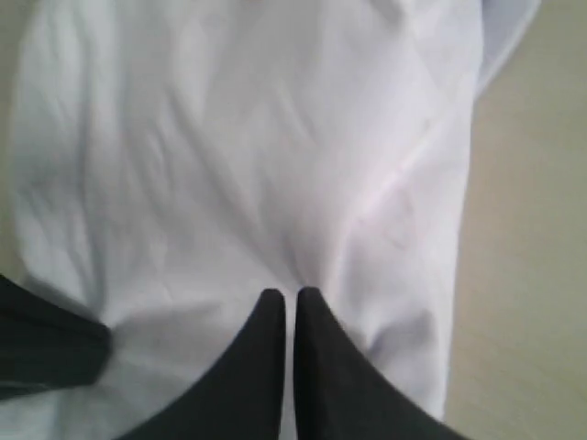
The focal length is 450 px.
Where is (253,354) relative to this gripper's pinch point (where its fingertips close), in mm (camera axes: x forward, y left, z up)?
(-37, 7, 4)

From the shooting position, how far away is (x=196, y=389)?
0.072 metres

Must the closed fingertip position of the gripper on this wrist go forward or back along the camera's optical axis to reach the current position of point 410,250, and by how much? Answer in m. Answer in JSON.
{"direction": "forward", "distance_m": 0.051}

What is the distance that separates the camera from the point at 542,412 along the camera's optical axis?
151 mm

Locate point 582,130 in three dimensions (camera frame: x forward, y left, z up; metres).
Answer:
(0.157, -0.100, 0.024)

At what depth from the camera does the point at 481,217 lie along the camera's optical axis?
0.549 ft

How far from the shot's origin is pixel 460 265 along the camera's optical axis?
0.168 meters

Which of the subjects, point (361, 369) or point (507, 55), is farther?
point (507, 55)

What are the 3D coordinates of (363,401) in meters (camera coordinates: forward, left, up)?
(0.070, -0.011, -0.031)

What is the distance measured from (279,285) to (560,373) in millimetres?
101

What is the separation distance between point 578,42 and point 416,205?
79 millimetres

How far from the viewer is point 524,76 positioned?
16.7cm

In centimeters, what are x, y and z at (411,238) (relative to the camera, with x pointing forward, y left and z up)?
(17.2, -4.5, -1.5)

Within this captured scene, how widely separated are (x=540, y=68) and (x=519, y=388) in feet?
0.370

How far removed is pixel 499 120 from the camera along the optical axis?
16.9cm

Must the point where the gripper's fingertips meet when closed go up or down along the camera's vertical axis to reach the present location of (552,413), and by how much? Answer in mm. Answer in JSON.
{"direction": "down", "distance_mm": 38}

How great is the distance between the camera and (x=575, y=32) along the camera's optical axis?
0.529ft

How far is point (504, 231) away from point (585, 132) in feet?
0.140

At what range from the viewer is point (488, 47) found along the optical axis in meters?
0.174

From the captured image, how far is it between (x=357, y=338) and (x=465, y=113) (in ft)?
0.313

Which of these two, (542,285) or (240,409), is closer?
(240,409)

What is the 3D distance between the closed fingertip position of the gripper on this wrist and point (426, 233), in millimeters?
75

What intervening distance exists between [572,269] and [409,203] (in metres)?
0.058

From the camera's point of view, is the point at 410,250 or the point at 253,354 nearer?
the point at 253,354

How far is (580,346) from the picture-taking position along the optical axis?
0.149 metres
